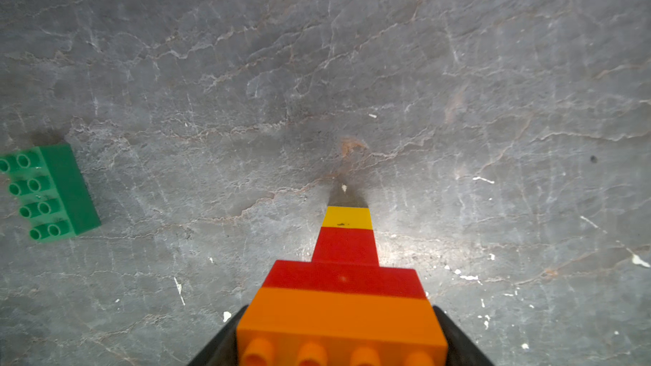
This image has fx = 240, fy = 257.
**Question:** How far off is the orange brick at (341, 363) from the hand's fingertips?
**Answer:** roughly 1.0 in

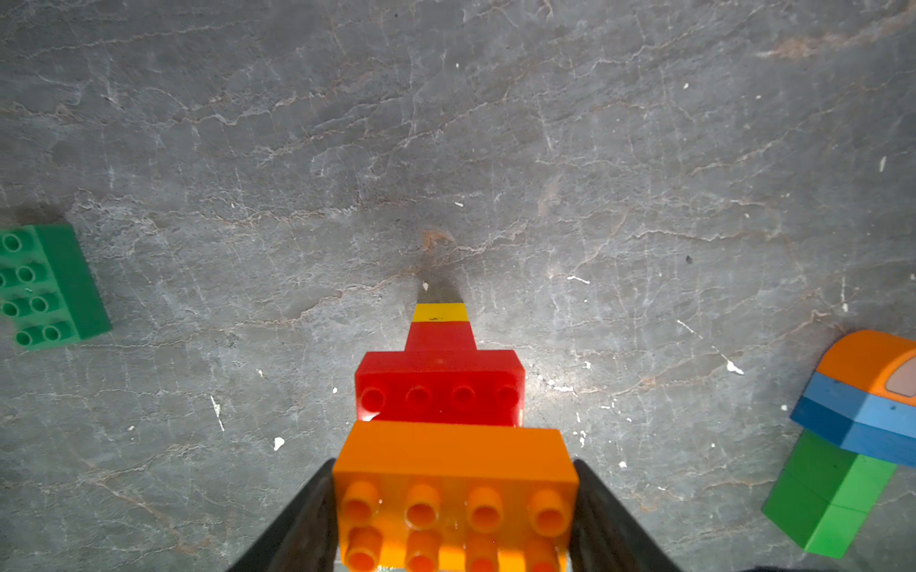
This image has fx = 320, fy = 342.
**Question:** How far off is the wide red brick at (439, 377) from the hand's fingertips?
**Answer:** roughly 1.3 in

